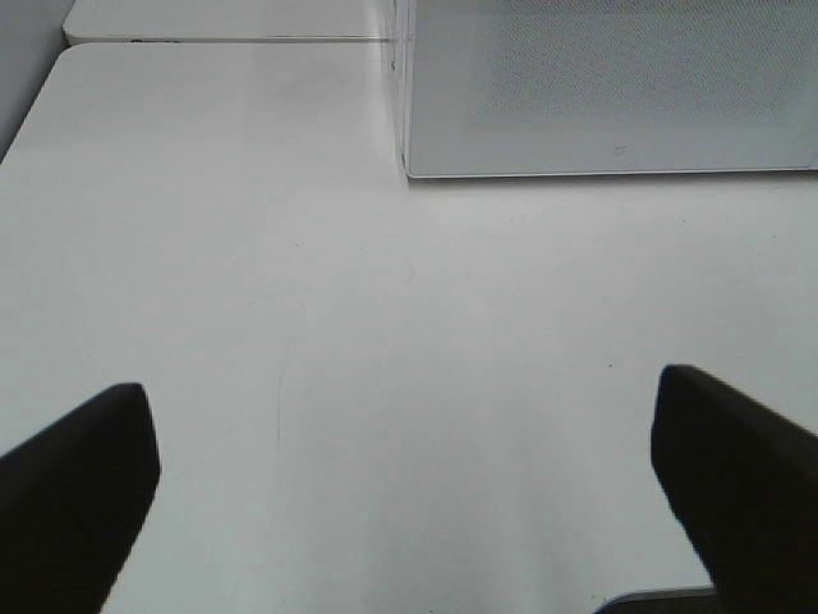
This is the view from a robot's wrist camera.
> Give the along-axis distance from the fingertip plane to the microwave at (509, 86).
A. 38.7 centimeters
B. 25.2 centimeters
A. 38.7 centimeters
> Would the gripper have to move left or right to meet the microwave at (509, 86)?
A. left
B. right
B. right
